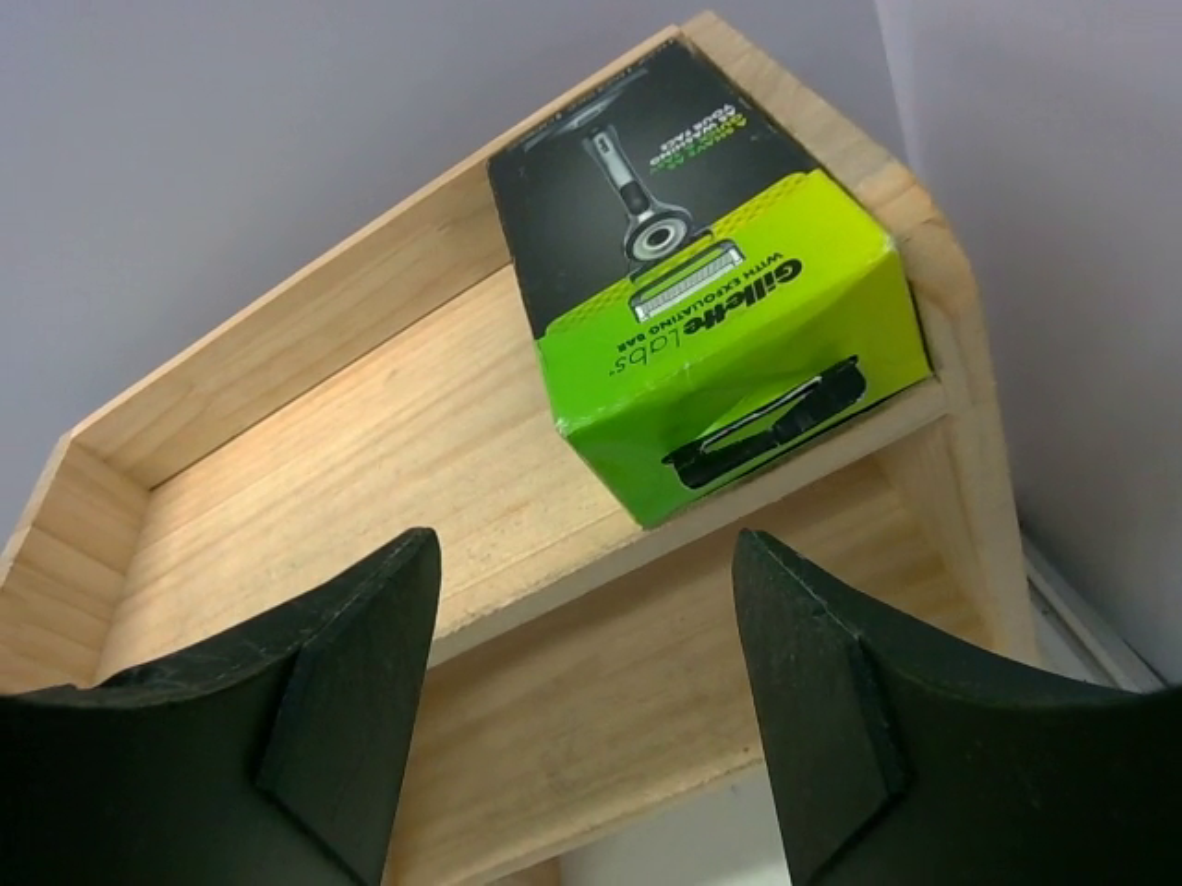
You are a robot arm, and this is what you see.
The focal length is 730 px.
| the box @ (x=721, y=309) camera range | 0.196 m. |
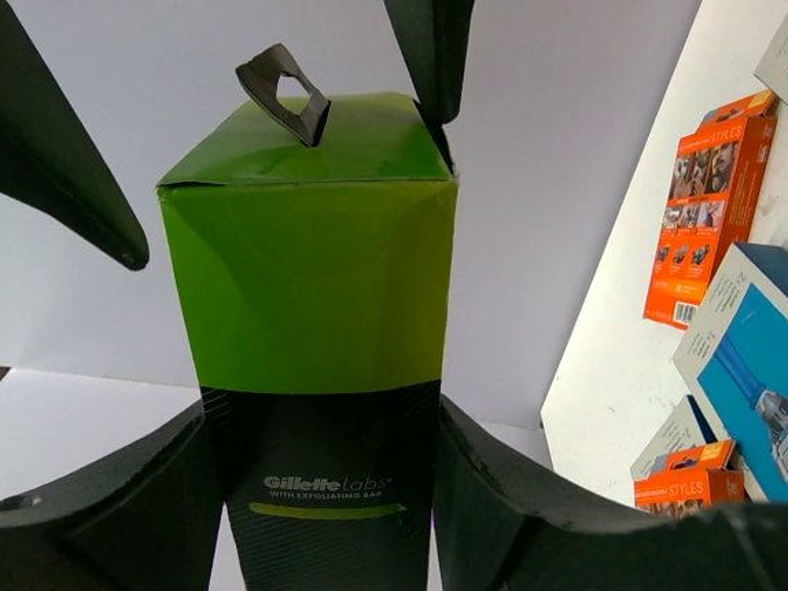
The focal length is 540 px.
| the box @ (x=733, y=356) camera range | 0.380 m. |
